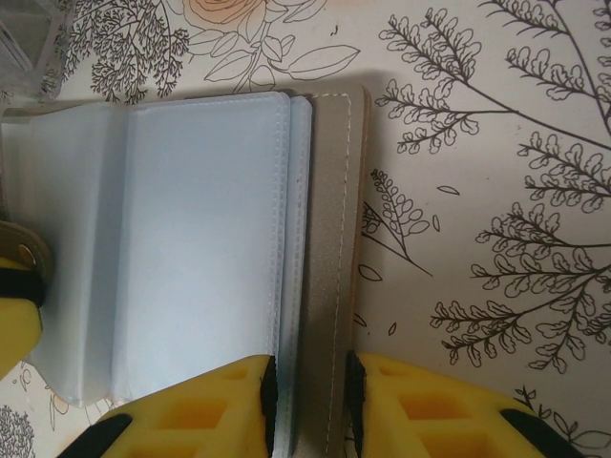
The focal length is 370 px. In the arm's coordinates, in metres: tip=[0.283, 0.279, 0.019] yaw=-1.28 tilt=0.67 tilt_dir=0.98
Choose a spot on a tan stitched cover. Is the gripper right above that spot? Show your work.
Tan stitched cover: at (334, 239)
Where the gripper would land: (313, 370)
Offset right in the image: about 0.007 m
Offset up in the image: about 0.032 m
Image right, in the arm's axes = (cos(yaw), sin(yaw)) = (cos(-1.28), sin(-1.28)) = (0.287, -0.958)
Image up, in the arm's axes = (-sin(yaw), cos(yaw)) = (0.958, 0.287)
Move = offset right * image right + offset up * image up = 0.007 * (0.287, -0.958) + 0.032 * (0.958, 0.287) = (0.033, 0.002) m
Target = tip + move = (0.283, 0.279) + (0.033, 0.002) = (0.316, 0.281) m
Distance to move = sqrt(0.033^2 + 0.002^2) = 0.033 m
Lined up (within 0.02 m)? 0.033 >= 0.02, so no
